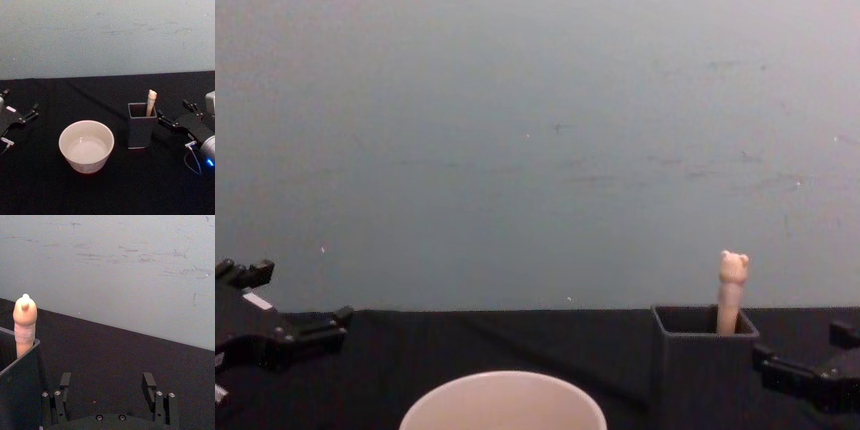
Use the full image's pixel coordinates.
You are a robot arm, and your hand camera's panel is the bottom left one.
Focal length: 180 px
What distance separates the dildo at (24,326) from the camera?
From where the picture was taken, the dildo at (24,326) is about 126 mm away.

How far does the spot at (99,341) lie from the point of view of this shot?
The image puts the spot at (99,341) at a depth of 376 mm.

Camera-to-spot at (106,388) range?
The z-distance from the camera to the spot at (106,388) is 277 mm.

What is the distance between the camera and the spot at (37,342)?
Along the camera's viewing axis, the spot at (37,342) is 148 mm out.

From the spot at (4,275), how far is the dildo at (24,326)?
The 3D distance between the spot at (4,275) and the dildo at (24,326) comes to 445 mm.

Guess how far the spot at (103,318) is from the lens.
Measured from the camera, the spot at (103,318) is 445 mm away.

